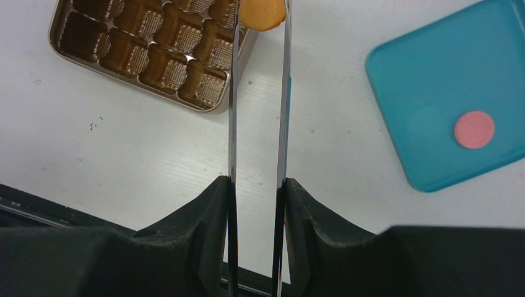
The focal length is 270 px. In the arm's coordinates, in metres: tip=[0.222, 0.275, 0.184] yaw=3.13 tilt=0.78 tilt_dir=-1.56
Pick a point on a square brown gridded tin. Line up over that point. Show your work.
Square brown gridded tin: at (151, 43)
Spot straight below the gripper: (261, 149)
Offset right in the picture: about -0.122 m
Offset up in the picture: about 0.122 m
Picture right, in the arm's axes = (cos(yaw), sin(yaw)) = (cos(3.13), sin(3.13)) = (-1.000, 0.012)
Picture up, in the arm's axes = (-sin(yaw), cos(yaw)) = (-0.012, -1.000)
Move = offset right * picture right + offset up * picture up = -0.122 * (-1.000, 0.012) + 0.122 * (-0.012, -1.000) = (0.121, -0.123) m
Goal = tip + move = (0.222, 0.275) + (0.121, -0.123) = (0.343, 0.152) m
Distance to move = sqrt(0.121^2 + (-0.123)^2) = 0.173 m
Already lined up (within 0.02 m)? 0.173 >= 0.02, so no
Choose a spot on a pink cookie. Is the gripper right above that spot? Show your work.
Pink cookie: at (475, 128)
Spot straight below the gripper: (261, 149)
Offset right in the picture: about 0.251 m
Offset up in the picture: about 0.025 m
Picture right, in the arm's axes = (cos(yaw), sin(yaw)) = (cos(3.13), sin(3.13)) = (-1.000, 0.012)
Picture up, in the arm's axes = (-sin(yaw), cos(yaw)) = (-0.012, -1.000)
Move = offset right * picture right + offset up * picture up = 0.251 * (-1.000, 0.012) + 0.025 * (-0.012, -1.000) = (-0.251, -0.022) m
Goal = tip + move = (0.222, 0.275) + (-0.251, -0.022) = (-0.029, 0.253) m
Distance to move = sqrt((-0.251)^2 + (-0.022)^2) = 0.252 m
Lined up (within 0.02 m)? 0.252 >= 0.02, so no
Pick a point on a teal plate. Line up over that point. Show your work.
Teal plate: at (445, 72)
Spot straight below the gripper: (261, 149)
Offset right in the picture: about 0.216 m
Offset up in the picture: about 0.091 m
Picture right, in the arm's axes = (cos(yaw), sin(yaw)) = (cos(3.13), sin(3.13)) = (-1.000, 0.012)
Picture up, in the arm's axes = (-sin(yaw), cos(yaw)) = (-0.012, -1.000)
Move = offset right * picture right + offset up * picture up = 0.216 * (-1.000, 0.012) + 0.091 * (-0.012, -1.000) = (-0.217, -0.088) m
Goal = tip + move = (0.222, 0.275) + (-0.217, -0.088) = (0.005, 0.187) m
Distance to move = sqrt((-0.217)^2 + (-0.088)^2) = 0.234 m
Already lined up (within 0.02 m)? 0.234 >= 0.02, so no
